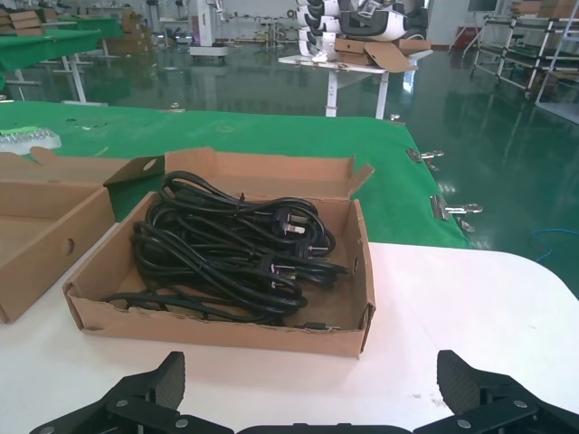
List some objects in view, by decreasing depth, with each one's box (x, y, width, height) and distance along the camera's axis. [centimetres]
green tablecloth: [59, 16, 64, 23]; 475.8 cm
cardboard box: [43, 8, 15, 15]; 348.4 cm
metal shelf rack: [471, 15, 108, 84]; 346.4 cm
cardboard box: [13, 17, 29, 13]; 263.7 cm
cardboard box: [16, 28, 28, 8]; 261.8 cm
cardboard box: [10, 11, 28, 12]; 258.8 cm
green tablecloth: [0, 29, 100, 46]; 233.7 cm
cardboard box: [394, 39, 38, 17]; 171.7 cm
cardboard box: [335, 38, 83, 35]; 160.6 cm
metal binder clip: [406, 148, 38, 24]; 67.4 cm
green tablecloth: [0, 102, 468, 145]; 51.9 cm
metal binder clip: [431, 194, 52, 27]; 49.7 cm
cardboard box: [0, 147, 163, 176]; 45.1 cm
black power cable: [103, 172, 245, 154]; 36.3 cm
cardboard box: [63, 148, 312, 209]; 31.4 cm

